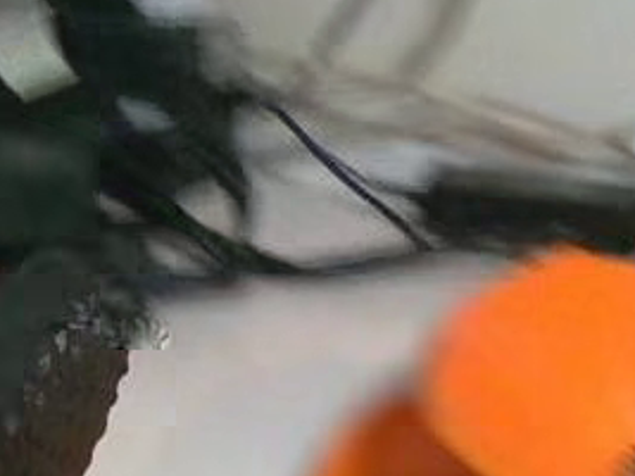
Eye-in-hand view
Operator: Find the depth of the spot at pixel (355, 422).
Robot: 34.2 centimetres.
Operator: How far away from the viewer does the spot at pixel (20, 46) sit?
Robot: 55.6 centimetres.
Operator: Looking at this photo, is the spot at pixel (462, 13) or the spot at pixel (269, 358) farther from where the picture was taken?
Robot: The spot at pixel (462, 13).
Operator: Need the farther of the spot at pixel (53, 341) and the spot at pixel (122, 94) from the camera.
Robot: The spot at pixel (122, 94).
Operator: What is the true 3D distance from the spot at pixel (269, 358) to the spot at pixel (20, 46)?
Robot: 26.8 centimetres.
